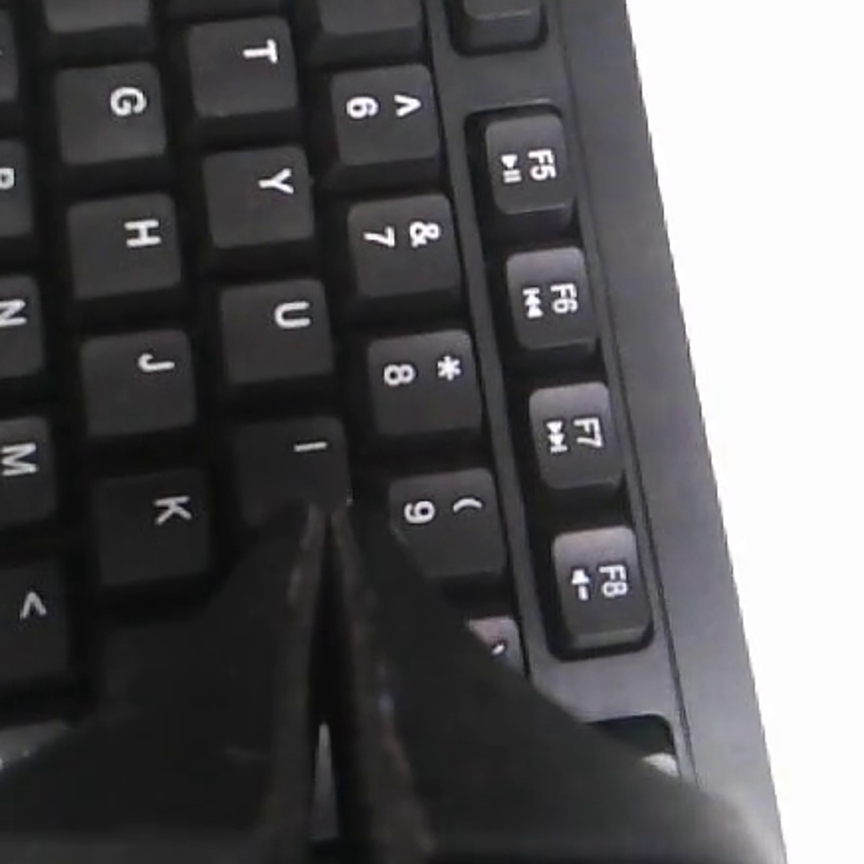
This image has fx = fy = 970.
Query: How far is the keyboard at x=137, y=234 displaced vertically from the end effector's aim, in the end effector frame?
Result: Target offset 1.7 inches up.
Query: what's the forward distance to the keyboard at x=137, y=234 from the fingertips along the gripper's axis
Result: Something like 1.1 inches.
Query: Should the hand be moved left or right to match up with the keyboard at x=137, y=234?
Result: Going by the photo, left.
